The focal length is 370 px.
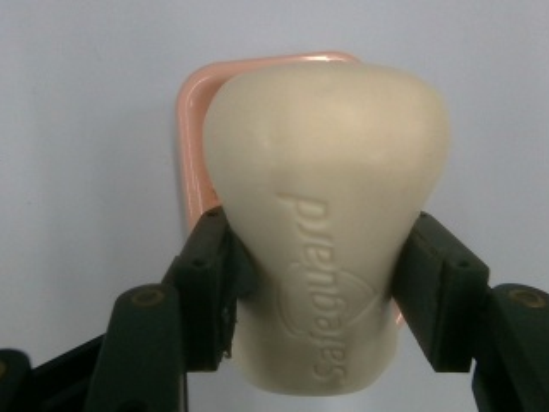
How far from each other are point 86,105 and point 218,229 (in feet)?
0.41

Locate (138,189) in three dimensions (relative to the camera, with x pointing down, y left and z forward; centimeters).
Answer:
(-0.8, 6.4, 17.5)

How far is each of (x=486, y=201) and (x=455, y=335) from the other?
0.14 metres

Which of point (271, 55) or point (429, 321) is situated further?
point (271, 55)

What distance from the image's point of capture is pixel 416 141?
0.08 m

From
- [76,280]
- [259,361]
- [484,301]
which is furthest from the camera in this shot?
[76,280]

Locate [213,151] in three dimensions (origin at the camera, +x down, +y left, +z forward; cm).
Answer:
(-1.2, 1.4, 8.4)

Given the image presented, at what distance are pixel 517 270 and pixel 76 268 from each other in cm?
21.7

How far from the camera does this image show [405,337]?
0.602 ft

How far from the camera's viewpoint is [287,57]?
0.585 feet

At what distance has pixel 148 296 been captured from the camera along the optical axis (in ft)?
0.22

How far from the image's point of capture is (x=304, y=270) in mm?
83

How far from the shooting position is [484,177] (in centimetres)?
18.9

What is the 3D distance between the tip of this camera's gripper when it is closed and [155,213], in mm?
91

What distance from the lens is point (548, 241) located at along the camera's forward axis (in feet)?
0.63

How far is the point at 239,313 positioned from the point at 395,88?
66 mm

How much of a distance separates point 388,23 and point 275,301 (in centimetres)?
16.2

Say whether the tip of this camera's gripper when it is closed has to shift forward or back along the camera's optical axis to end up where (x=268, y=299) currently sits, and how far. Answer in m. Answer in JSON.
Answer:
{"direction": "back", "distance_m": 0.024}

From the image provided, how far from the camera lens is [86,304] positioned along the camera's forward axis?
172 mm

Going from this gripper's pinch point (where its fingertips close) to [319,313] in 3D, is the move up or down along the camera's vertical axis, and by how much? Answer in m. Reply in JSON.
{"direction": "down", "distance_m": 0.018}

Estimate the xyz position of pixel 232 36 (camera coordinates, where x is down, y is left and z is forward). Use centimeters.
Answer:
(-8.2, 2.0, 18.0)

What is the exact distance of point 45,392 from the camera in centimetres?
6.1

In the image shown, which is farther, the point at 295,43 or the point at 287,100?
the point at 295,43

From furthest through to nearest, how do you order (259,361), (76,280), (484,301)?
(76,280) → (259,361) → (484,301)

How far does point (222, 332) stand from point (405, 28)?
178 mm

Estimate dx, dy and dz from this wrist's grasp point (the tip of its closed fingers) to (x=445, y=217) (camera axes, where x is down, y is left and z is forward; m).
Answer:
(-0.001, -0.076, 0.075)

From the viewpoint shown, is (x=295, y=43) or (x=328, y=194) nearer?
(x=328, y=194)
